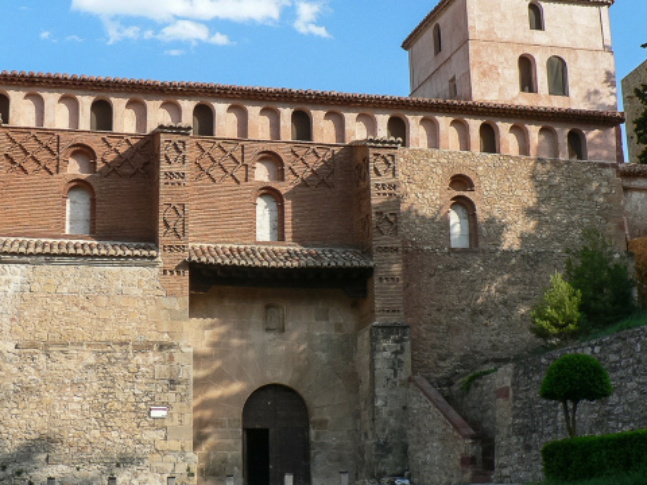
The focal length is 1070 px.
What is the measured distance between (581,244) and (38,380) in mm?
12804

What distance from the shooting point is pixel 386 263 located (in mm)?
22783

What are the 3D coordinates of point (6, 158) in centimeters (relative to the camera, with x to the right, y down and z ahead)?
(-660, -175, 2202)

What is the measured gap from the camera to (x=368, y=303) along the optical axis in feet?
75.2

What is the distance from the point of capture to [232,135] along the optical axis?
24.2 m

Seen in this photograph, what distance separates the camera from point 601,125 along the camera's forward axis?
1045 inches

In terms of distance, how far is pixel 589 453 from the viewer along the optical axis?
533 inches

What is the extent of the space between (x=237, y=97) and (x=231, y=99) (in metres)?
0.16

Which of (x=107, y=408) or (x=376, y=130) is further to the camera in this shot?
(x=376, y=130)

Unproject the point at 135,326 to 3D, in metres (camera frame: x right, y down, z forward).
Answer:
(-3.73, 1.67, 21.10)

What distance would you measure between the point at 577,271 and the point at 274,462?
7.71 metres

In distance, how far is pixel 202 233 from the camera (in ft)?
74.5

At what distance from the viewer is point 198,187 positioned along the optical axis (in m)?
22.9

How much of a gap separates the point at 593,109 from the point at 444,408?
426 inches

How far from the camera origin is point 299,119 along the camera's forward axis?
24.8 metres

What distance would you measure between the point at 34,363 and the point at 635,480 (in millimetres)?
12200

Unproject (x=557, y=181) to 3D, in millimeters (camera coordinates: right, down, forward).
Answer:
(5560, -1459, 25563)

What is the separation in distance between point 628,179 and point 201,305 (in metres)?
11.5

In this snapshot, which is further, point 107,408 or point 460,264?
point 460,264

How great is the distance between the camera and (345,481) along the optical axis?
20646 millimetres
